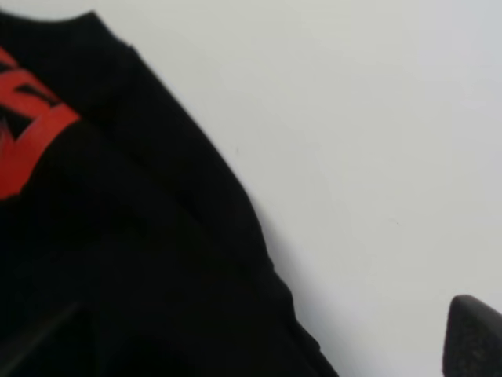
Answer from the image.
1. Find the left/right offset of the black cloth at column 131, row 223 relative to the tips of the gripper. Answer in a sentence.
The lateral offset of the black cloth at column 131, row 223 from the gripper fingertips is 50 millimeters left.
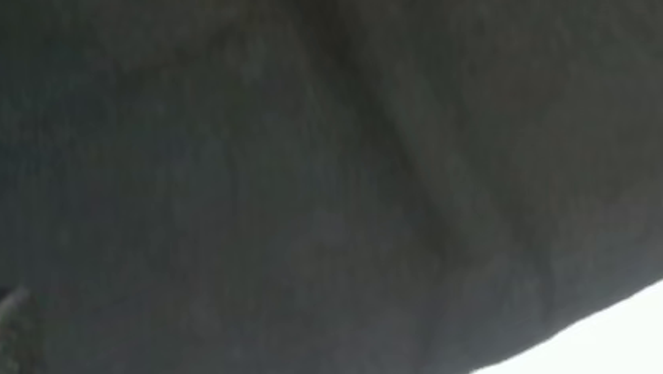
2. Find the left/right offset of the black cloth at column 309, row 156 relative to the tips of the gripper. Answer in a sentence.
The lateral offset of the black cloth at column 309, row 156 from the gripper fingertips is 22 millimeters left.
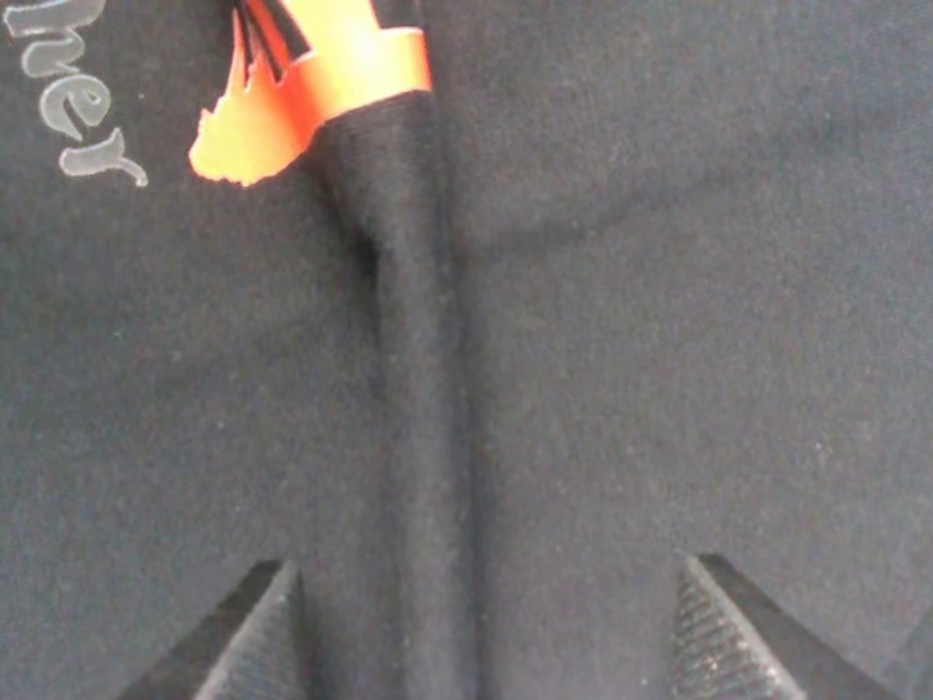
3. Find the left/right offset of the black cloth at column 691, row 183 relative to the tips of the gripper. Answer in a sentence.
The lateral offset of the black cloth at column 691, row 183 from the gripper fingertips is 30 millimeters right.
